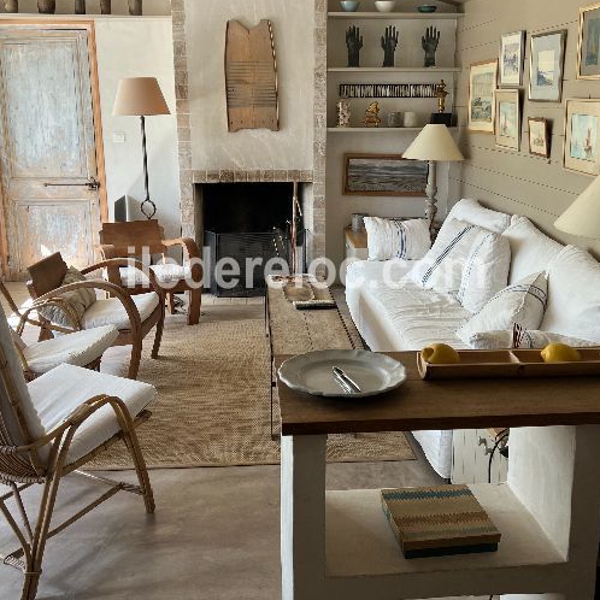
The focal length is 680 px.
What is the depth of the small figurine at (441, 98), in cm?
540.2
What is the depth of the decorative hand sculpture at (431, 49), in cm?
546.5
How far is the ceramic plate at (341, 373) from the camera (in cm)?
151.4
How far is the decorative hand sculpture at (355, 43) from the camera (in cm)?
548.0
